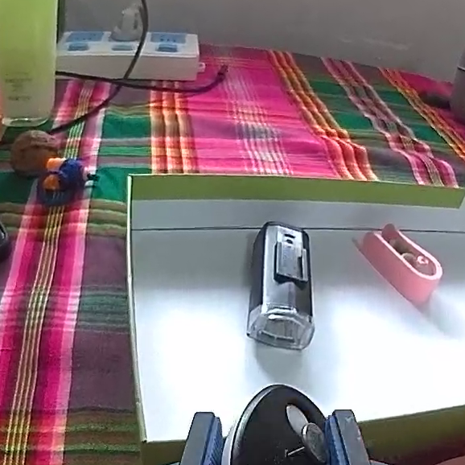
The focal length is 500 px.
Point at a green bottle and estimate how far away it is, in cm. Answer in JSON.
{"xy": [25, 27], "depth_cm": 26.9}
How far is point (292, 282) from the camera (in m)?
0.22
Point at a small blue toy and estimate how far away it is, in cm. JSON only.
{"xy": [63, 180], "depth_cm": 25.9}
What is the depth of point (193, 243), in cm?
25.7
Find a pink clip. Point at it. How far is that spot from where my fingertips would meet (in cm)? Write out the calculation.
Where the fingertips would meet: pixel (270, 429), depth ≈ 13.1 cm
Pink clip: pixel (401, 265), depth ≈ 25.3 cm
Forward = object depth − fingertip depth = 25.3 − 13.1 = 12.2 cm
Right of the fingertips ≈ 6.8 cm
Down from the fingertips ≈ -5.3 cm
Straight-line distance = √(forward² + right² + down²) = √(12.2² + 6.8² + (-5.3)²) = 14.9 cm
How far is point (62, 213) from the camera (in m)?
0.26
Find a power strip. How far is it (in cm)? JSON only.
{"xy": [112, 51], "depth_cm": 38.5}
